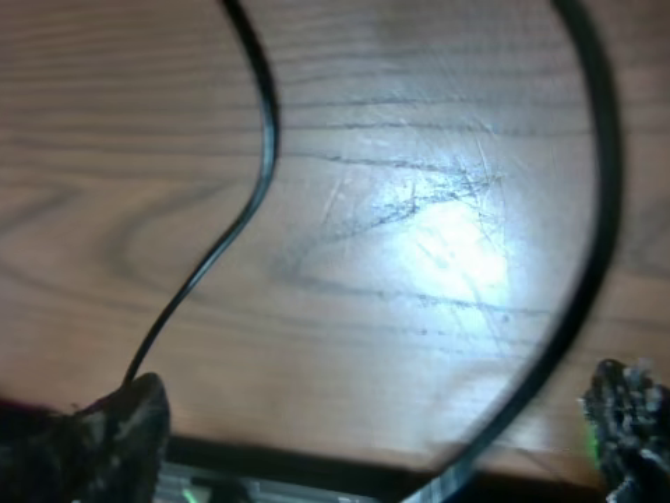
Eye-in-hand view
the spot at pixel [461, 327] depth estimate ... 19.8 cm
the spot at pixel [447, 232] depth value ... 17.3 cm
the spot at pixel [49, 375] observed depth ... 33.5 cm
